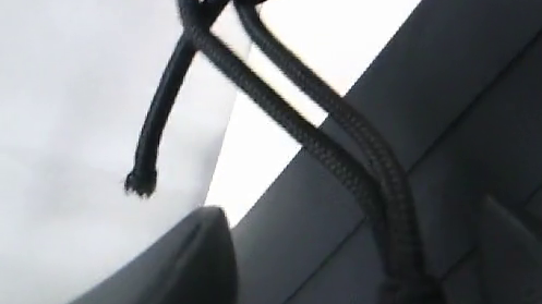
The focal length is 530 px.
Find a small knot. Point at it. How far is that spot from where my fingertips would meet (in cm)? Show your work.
Where the fingertips would meet: at (354, 265), depth ≈ 12.0 cm
Small knot: at (142, 182), depth ≈ 20.8 cm
Ahead = object depth − fingertip depth = 20.8 − 12.0 = 8.8 cm
Right of the fingertips ≈ -8.1 cm
Down from the fingertips ≈ -0.9 cm
Total distance = √(ahead² + right² + down²) = √(8.8² + (-8.1)² + (-0.9)²) = 12.0 cm
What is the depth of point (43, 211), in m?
0.369
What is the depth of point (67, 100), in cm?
38.0
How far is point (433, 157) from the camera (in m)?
0.175
